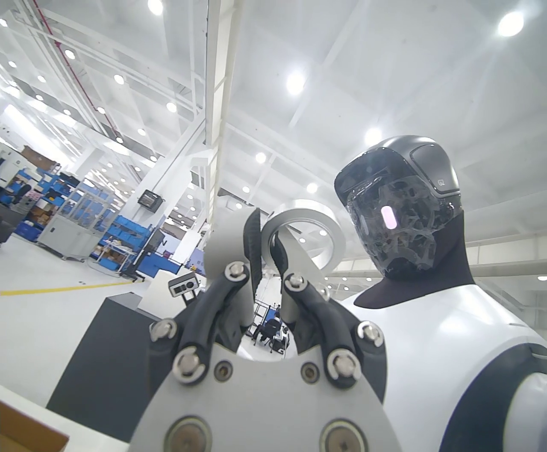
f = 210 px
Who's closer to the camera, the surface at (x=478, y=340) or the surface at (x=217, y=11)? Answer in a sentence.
The nearer one is the surface at (x=478, y=340).
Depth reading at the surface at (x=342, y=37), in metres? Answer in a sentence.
It's 2.73 m away.
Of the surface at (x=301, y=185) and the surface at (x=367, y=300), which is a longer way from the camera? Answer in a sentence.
The surface at (x=301, y=185) is further.
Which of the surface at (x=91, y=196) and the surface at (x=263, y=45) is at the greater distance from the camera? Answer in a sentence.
The surface at (x=91, y=196) is further away.
